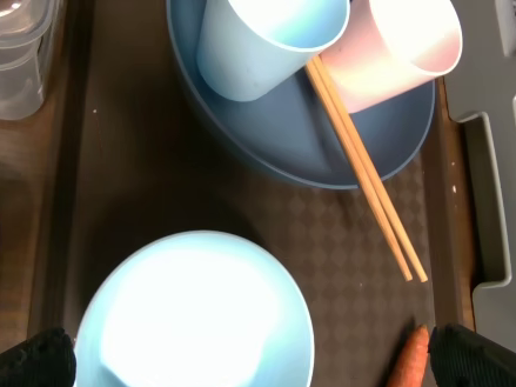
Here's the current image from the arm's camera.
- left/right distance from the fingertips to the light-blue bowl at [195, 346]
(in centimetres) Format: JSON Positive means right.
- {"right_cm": -3.1}
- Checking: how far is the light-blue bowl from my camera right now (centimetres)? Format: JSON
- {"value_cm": 22.3}
